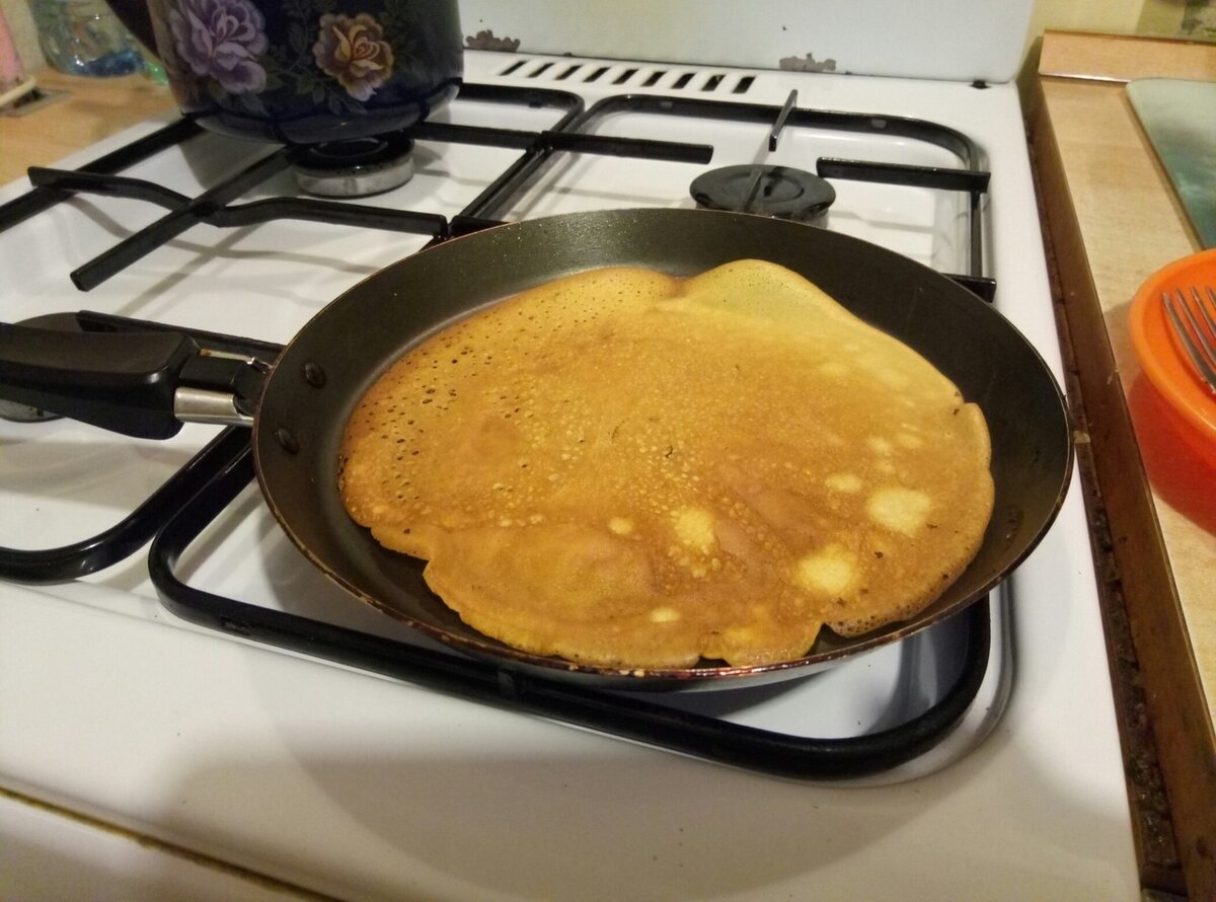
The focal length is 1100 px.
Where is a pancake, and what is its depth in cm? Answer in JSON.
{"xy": [671, 469], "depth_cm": 38.0}
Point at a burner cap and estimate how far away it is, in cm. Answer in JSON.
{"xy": [764, 191], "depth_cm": 51.2}
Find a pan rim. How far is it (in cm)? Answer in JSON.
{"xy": [697, 670], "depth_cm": 28.9}
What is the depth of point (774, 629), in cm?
32.9
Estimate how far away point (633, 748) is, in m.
0.308
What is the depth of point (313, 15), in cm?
47.7
